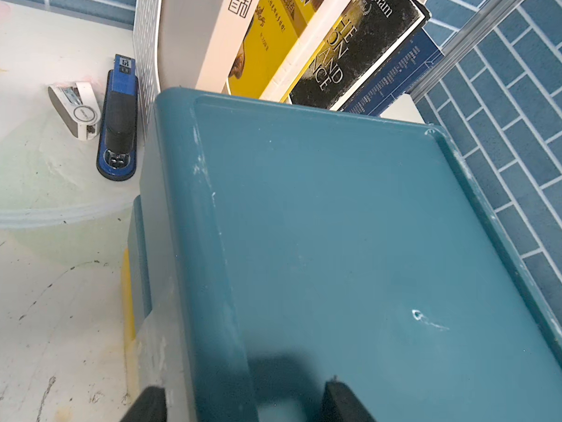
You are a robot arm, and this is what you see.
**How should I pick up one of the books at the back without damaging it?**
Grip it by the spine and covers, not by loose pages.

**would the item near (119, 120) be more than 20 mm across**
Yes.

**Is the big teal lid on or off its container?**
The lid is on the container.

**bigger one? the item near (119, 120) vs the small white gadget near (75, 109)**
The item near (119, 120) is bigger in reality.

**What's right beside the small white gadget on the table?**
a blue and black stapler

